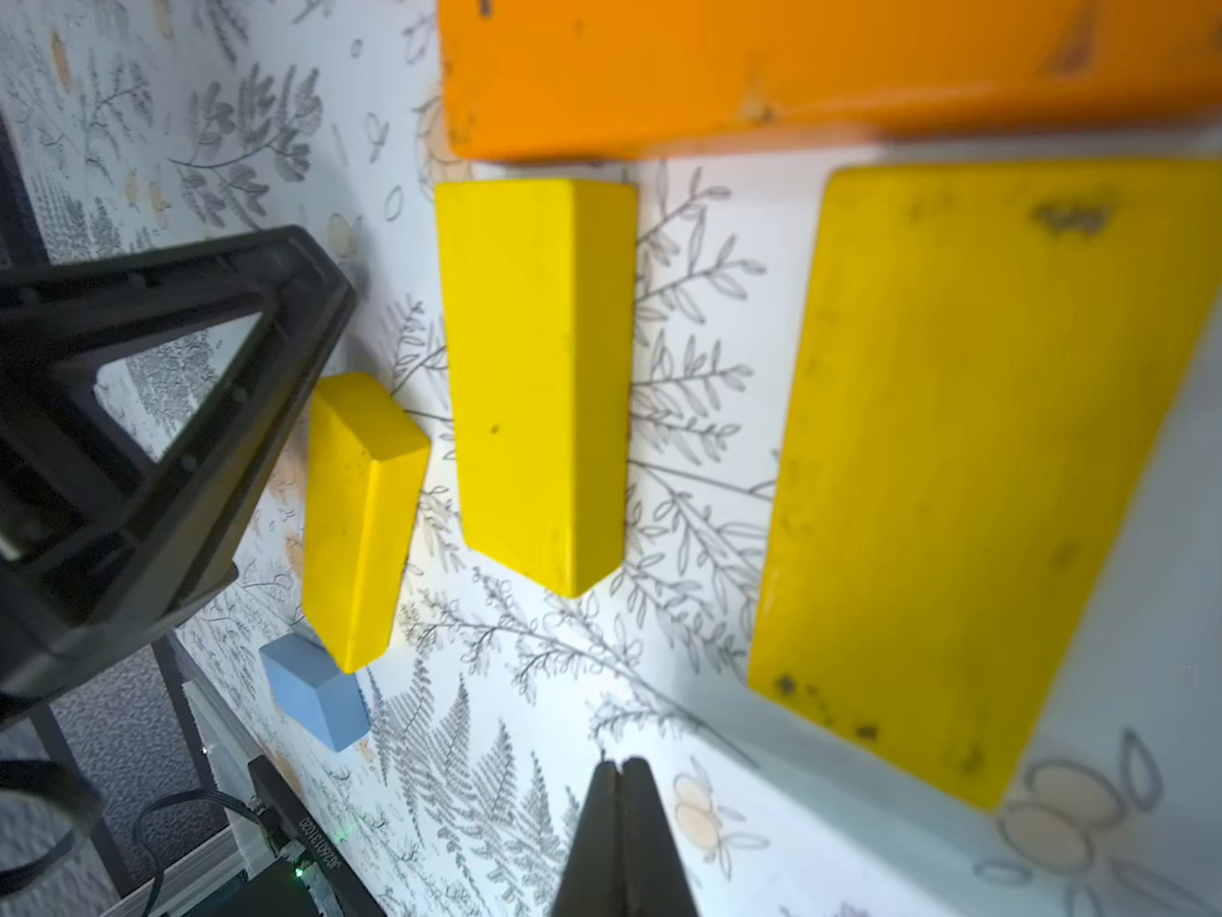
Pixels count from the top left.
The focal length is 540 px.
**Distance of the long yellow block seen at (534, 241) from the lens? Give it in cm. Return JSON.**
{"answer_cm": 7.0}

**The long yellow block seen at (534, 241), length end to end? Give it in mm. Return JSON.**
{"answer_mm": 56}

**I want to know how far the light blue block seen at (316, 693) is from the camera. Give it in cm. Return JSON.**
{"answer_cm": 19.5}

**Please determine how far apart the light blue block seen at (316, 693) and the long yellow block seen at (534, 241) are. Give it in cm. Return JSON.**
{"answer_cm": 18.8}

